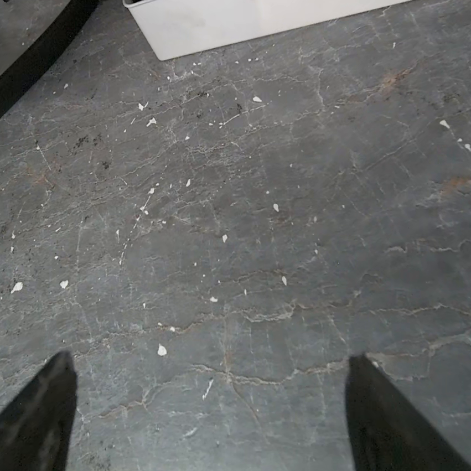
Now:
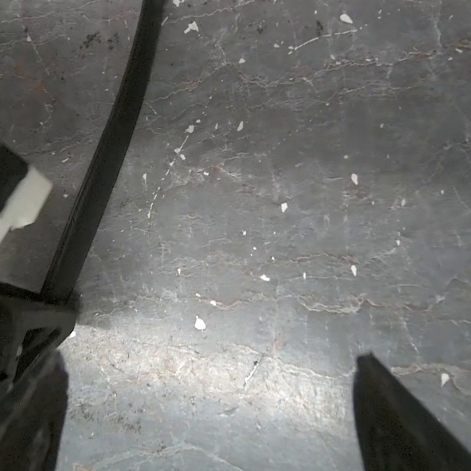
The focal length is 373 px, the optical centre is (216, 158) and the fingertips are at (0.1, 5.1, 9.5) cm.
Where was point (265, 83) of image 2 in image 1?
[204, 150]
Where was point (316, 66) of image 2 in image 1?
[239, 132]
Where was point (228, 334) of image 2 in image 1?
[186, 355]
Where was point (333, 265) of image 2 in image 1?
[267, 279]
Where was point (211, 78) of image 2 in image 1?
[166, 153]
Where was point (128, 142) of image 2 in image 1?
[105, 208]
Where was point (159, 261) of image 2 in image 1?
[128, 299]
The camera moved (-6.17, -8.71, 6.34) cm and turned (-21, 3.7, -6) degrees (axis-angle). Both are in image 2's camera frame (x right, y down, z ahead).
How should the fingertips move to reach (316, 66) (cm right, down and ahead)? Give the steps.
Same point in image 1: (239, 132)
Lens distortion: small
Corrected for the turn = (239, 132) rotated by (21, -3.7, 6) degrees = (226, -14)
Disparity in x = 226 - 316 = -90 px
Pixels from centre = 226 - 216 = 10 px
Depth = (focal length * move right - pixels from centre * move ahead) / disparity = (373 * (-6.17) - 10 * 6.34) / (-90) = (-2301.41 - 63.4) / (-90) = -2364.81 / (-90) = 26.3 cm
Right of the camera ~ 7.0 cm
Down from the camera ~ -6.1 cm
Offset = (right, down, depth) - fingertips = (7.0, -6.1, 26.3) - (0.1, 5.1, 9.5) = (6.9, -11.2, 16.8) cm
Between the fingers? no
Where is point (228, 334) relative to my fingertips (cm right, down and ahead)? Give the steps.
Same point in image 1: (186, 355)
Lens distortion: small
Corrected for the turn = (186, 355) rotated by (21, -3.7, 6) degrees = (154, 199)
Disparity in y = 199 - 334 = -135 px
Pixels from centre = 199 - 158 = 41 px
Depth = (focal length * move down - pixels from centre * move ahead) / disparity = (373 * (-8.71) - 41 * 6.34) / (-135) = (-3248.83 - 259.94) / (-135) = -3508.77 / (-135) = 26.0 cm
Right of the camera ~ 0.8 cm
Down from the camera ~ 11.4 cm
Offset = (right, down, depth) - fingertips = (0.8, 11.4, 26.0) - (0.1, 5.1, 9.5) = (0.7, 6.3, 16.5) cm
Between the fingers? no
